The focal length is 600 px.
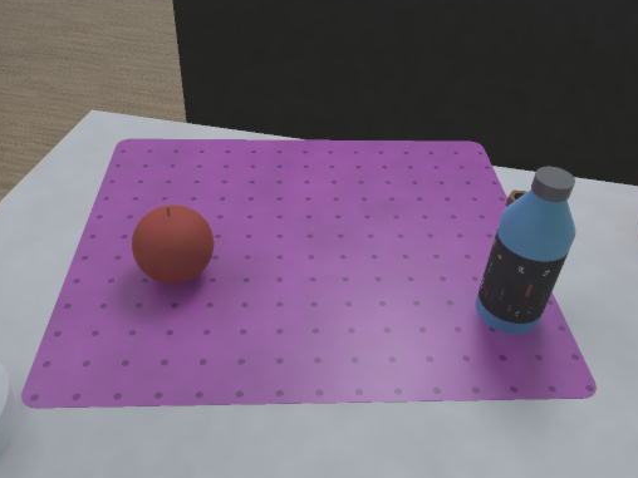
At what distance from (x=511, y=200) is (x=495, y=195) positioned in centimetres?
3.0

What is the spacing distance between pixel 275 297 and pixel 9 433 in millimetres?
242

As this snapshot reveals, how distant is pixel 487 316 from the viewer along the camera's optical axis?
551mm

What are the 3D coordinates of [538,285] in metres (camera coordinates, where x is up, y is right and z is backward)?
(-0.039, 0.184, -0.506)

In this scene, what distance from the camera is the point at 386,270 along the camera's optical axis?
23.77 inches

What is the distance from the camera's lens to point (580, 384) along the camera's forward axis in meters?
0.510

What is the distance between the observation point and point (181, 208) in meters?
0.556

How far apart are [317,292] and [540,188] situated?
0.738 ft

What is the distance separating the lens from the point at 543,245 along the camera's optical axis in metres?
0.477

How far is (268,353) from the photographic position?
52.1 cm

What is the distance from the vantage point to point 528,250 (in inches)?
19.07

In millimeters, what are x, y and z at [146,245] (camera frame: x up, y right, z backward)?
(-6, -154, -534)

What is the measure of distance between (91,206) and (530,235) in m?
0.459

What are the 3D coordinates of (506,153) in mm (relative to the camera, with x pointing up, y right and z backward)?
(159, 349, -1115)

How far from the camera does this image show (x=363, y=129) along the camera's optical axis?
1.140 metres

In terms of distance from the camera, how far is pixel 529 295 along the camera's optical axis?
51.4 centimetres
